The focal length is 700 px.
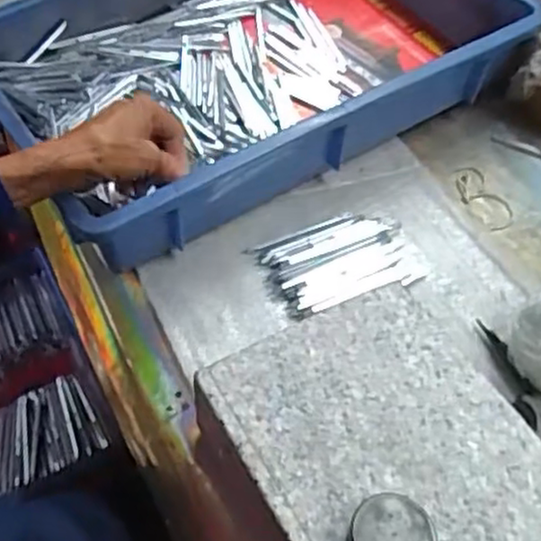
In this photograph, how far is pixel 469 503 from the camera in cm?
35.2

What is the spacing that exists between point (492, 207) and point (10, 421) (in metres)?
0.495

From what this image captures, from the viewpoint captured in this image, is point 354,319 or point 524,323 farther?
point 524,323

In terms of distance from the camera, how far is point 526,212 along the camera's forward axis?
22.60 inches

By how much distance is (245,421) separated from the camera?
373 mm

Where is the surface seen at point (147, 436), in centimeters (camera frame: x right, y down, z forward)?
(-8.7, 11.6, 48.3)

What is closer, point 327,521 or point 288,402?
point 327,521

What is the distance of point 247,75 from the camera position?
646 mm

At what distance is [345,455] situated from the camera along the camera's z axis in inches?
14.29

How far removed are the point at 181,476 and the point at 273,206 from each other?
0.225 meters

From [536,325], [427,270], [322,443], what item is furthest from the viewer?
[427,270]

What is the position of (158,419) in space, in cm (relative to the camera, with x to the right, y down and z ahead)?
(-7.8, 10.1, 47.3)

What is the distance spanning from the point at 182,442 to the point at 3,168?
0.698ft

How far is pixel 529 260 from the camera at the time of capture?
54.7 centimetres

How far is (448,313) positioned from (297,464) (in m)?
0.200

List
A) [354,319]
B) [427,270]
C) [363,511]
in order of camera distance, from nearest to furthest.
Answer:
[363,511]
[354,319]
[427,270]

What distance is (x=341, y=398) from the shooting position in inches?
15.06

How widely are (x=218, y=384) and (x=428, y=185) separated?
29.1 cm

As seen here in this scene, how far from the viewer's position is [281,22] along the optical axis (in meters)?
0.703

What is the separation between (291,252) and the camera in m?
0.533

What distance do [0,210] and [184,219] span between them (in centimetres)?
13.4

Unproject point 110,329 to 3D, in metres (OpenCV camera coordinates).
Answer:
(-0.122, 0.044, 0.518)
